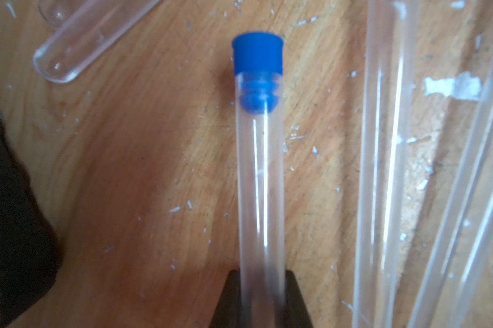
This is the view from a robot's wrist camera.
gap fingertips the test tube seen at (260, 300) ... 0.015 m
